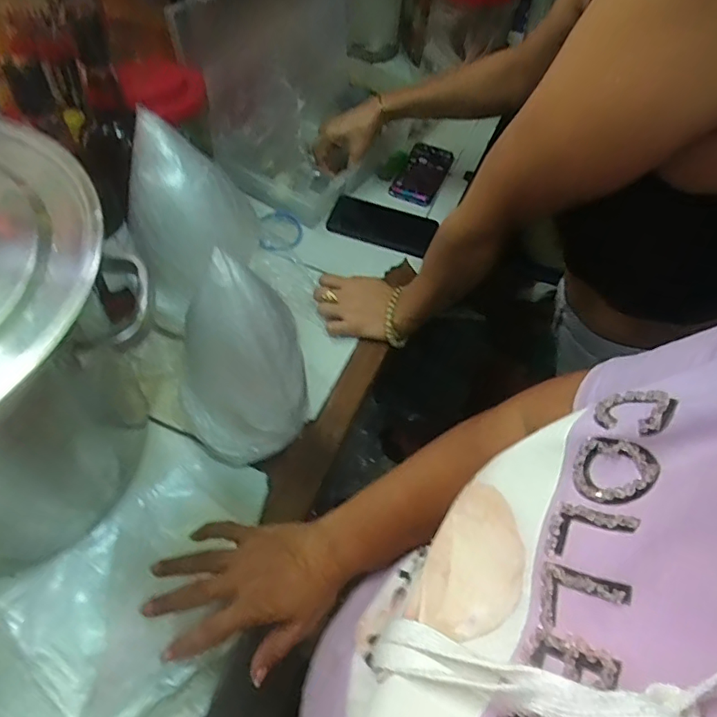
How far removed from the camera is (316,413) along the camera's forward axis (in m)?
0.657

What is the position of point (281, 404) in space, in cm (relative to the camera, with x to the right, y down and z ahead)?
(-7.1, 4.2, 48.9)

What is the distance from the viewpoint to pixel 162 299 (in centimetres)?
62.3

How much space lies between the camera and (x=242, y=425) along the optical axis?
0.521 meters

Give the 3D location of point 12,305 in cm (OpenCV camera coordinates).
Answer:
(-21.8, -3.3, 33.5)

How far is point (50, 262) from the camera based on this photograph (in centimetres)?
34.9

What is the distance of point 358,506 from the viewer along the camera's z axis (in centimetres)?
45.8

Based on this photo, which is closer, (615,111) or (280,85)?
(615,111)

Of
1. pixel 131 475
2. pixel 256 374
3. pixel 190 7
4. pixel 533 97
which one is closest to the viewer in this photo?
pixel 533 97

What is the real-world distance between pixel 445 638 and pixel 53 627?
1.418 feet

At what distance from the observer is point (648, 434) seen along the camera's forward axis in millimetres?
233

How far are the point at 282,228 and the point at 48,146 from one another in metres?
0.450

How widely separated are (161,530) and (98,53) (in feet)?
1.601

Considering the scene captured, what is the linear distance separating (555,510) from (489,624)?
0.058 metres

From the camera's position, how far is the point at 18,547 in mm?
505

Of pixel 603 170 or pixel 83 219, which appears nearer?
pixel 83 219

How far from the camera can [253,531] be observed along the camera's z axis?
19.23 inches

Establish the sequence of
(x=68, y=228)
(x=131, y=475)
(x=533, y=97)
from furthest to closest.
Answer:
(x=131, y=475) → (x=533, y=97) → (x=68, y=228)

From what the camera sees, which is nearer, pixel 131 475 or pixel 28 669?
pixel 28 669

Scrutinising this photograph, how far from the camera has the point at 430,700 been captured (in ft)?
0.716

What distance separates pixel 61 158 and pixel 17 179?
34mm

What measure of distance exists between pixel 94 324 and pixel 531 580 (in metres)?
0.433

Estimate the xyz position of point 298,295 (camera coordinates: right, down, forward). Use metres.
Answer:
(-0.085, -0.087, 0.744)
